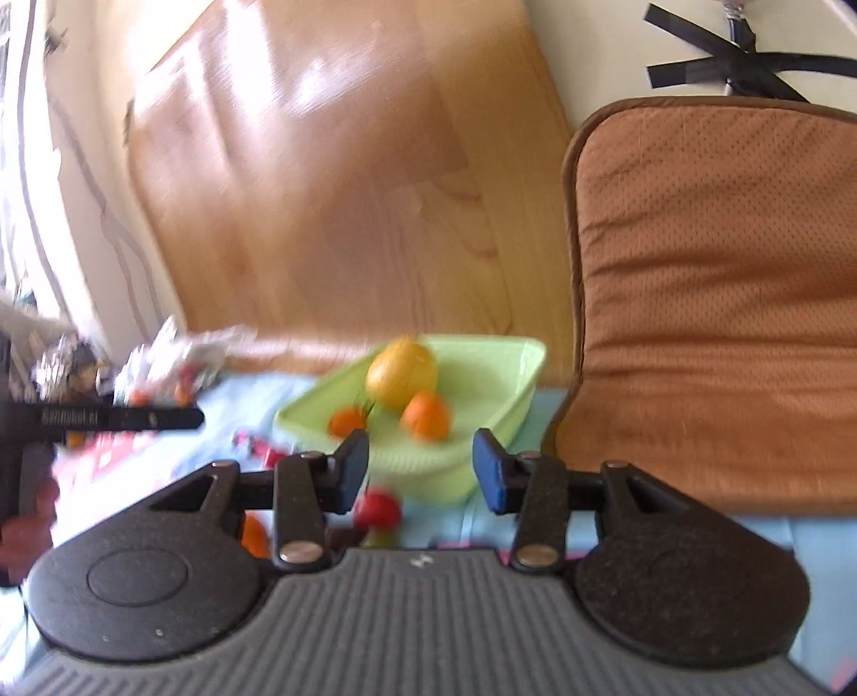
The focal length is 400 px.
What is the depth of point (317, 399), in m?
0.33
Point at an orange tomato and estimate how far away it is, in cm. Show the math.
Position in the image: (427, 416)
Edges: (406, 406), (450, 428)
Size in pixels = sqrt((450 - 406)^2 + (428 - 406)^2) = 49 px
Actual size: about 3.8 cm
Distance = focal length * actual size / size in pixels = 400 * 3.8 / 49 = 31.0 cm
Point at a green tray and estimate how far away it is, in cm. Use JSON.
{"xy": [489, 375], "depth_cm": 34.1}
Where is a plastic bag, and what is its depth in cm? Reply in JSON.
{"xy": [167, 370], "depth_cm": 51.8}
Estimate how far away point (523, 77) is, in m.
0.24
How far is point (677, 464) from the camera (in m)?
0.20
